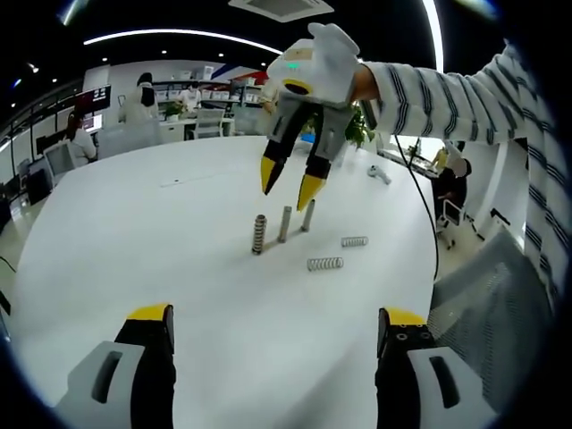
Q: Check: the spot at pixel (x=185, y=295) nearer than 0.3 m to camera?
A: yep
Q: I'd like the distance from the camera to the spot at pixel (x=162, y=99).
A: approximately 3.822 m
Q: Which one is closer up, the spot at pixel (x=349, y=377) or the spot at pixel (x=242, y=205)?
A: the spot at pixel (x=349, y=377)
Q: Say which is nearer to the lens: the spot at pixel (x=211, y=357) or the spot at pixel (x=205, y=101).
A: the spot at pixel (x=211, y=357)
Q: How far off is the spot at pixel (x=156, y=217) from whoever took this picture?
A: approximately 0.293 m
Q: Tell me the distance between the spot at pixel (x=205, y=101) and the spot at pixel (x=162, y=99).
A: approximately 1.367 m
